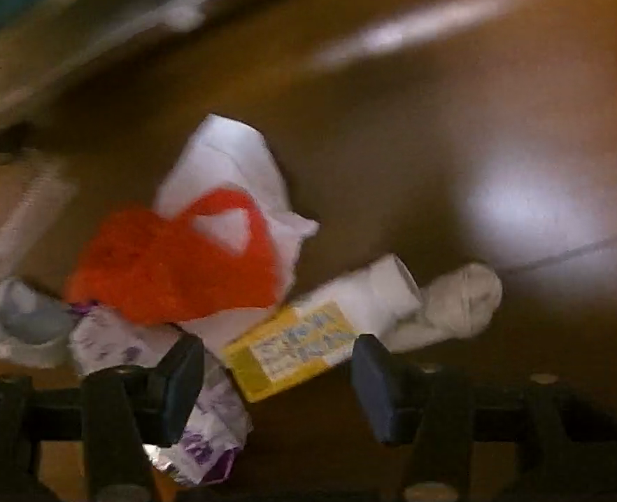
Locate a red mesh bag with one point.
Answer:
(179, 271)

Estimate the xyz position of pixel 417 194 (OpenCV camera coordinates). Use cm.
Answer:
(7.5, -3.9, 35.5)

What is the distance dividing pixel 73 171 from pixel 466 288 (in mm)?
347

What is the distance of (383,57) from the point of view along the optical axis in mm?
348

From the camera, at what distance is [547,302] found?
337 mm

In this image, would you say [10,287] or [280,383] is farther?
[10,287]

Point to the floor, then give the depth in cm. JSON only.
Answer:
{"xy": [536, 99], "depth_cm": 32.2}

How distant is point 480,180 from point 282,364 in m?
0.184

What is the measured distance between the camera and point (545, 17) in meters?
0.311

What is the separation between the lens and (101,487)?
5.8cm

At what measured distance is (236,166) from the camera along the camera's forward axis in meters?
0.385

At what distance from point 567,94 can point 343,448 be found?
0.311 metres

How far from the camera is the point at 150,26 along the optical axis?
0.927 feet

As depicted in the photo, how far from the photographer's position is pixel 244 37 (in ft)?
1.229

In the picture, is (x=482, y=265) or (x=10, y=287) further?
(x=10, y=287)

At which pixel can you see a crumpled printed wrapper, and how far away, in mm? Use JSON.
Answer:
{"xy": [207, 439], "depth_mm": 381}

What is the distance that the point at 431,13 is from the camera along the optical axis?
0.334 metres

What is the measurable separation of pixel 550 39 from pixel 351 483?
1.206ft

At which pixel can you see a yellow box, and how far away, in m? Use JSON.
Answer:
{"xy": [291, 358], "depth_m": 0.348}

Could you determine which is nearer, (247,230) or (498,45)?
(498,45)

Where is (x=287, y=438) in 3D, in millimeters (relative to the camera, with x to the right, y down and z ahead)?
(-16, 152, 404)
